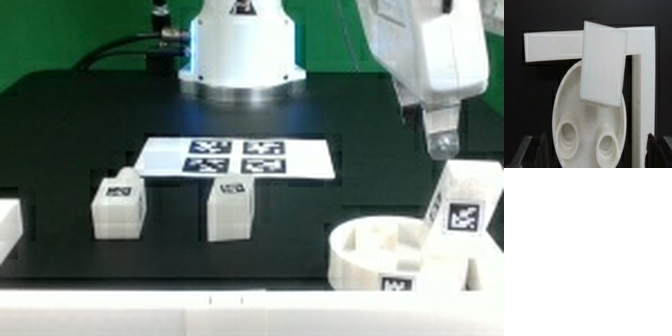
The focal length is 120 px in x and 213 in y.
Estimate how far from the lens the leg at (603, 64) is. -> 9.6 centimetres
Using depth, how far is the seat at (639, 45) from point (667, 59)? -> 6.9 centimetres
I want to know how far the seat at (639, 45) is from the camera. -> 15.7 centimetres
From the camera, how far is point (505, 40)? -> 17.5 centimetres
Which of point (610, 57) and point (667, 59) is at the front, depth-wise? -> Point (610, 57)
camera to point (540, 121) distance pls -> 18.6 centimetres
